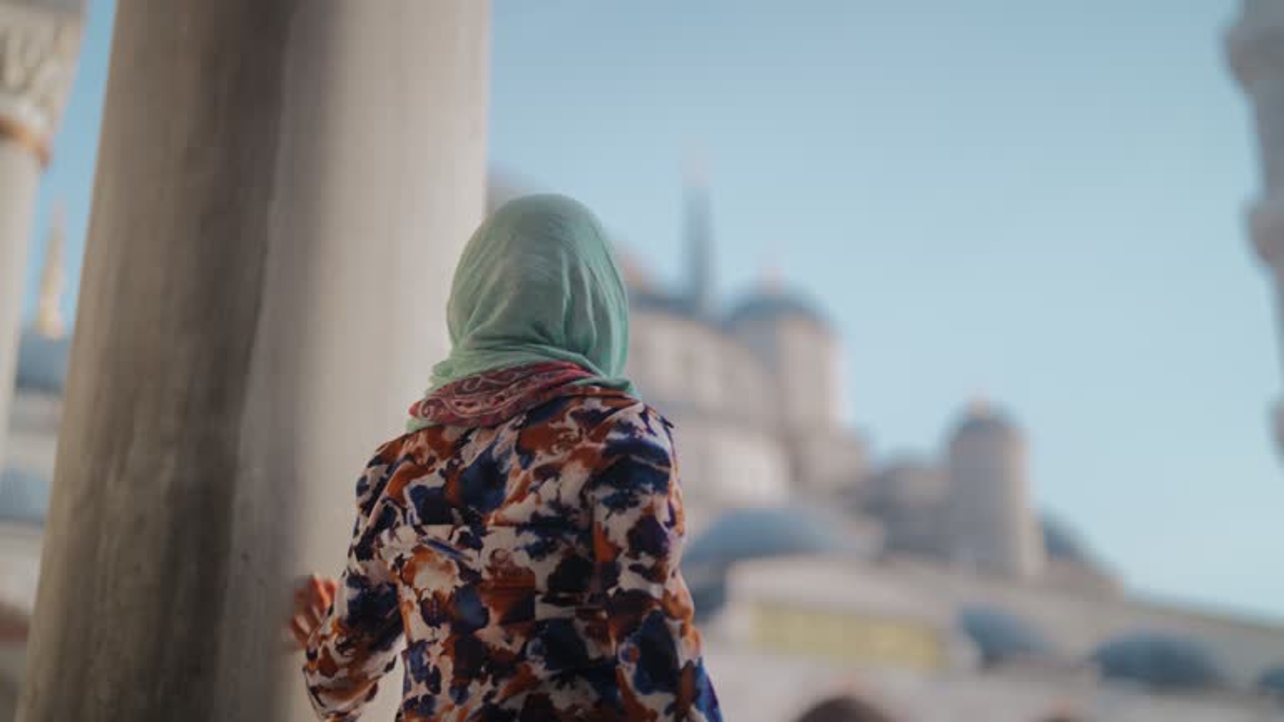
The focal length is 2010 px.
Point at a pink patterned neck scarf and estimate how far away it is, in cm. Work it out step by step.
Location: (500, 395)
Edges: (410, 415), (621, 391)
Span in pixels = sqrt((621 - 410)^2 + (415 - 391)^2) = 212 px
Real span: about 26.8 cm
Depth = focal length * real span / span in pixels = 2010 * 26.8 / 212 = 254.1 cm
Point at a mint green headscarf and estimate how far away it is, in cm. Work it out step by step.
Location: (539, 294)
Edges: (433, 366), (616, 263)
Span in pixels = sqrt((616 - 433)^2 + (366 - 263)^2) = 210 px
Real span: about 27.2 cm
Depth = focal length * real span / span in pixels = 2010 * 27.2 / 210 = 260.3 cm
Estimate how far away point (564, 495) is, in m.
2.442
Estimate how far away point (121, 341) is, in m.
2.930
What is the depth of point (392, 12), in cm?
313.9
